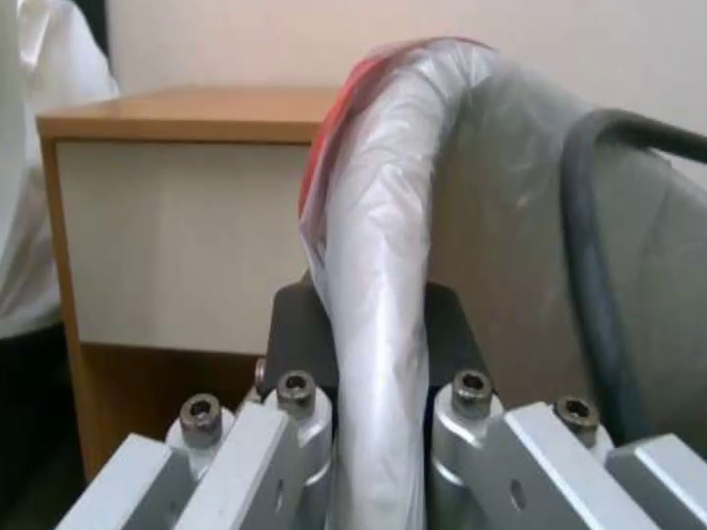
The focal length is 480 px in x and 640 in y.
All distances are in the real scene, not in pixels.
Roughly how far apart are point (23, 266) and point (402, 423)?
47.7cm

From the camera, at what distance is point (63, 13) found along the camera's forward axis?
0.567 m

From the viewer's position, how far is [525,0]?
0.656m

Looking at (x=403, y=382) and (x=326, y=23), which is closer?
(x=403, y=382)

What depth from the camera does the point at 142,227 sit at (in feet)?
1.329

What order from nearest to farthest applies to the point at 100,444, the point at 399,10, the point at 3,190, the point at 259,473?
the point at 259,473 → the point at 3,190 → the point at 100,444 → the point at 399,10

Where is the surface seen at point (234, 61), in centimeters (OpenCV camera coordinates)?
(-17.2, -22.2, 68.1)

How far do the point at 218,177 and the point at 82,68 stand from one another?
0.333 meters

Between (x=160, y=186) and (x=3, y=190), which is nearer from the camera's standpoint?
(x=3, y=190)

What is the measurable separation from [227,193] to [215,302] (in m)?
0.077

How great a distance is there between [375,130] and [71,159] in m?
0.377

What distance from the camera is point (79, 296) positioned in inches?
16.74

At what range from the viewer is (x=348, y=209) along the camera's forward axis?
0.113 m

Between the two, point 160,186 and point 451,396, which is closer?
point 451,396

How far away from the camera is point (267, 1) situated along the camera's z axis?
0.662 meters

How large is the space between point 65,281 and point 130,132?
13.6cm

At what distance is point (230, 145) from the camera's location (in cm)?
38.1

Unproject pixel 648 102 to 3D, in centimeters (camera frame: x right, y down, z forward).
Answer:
(40.3, -16.7, 68.5)

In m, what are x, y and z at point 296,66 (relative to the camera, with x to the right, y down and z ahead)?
(-0.081, -0.214, 0.681)

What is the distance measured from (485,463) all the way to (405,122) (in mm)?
59

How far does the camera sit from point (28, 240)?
43.8 centimetres

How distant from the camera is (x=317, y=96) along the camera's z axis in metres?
0.570

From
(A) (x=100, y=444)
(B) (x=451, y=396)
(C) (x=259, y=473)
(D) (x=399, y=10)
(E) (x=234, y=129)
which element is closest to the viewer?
(C) (x=259, y=473)
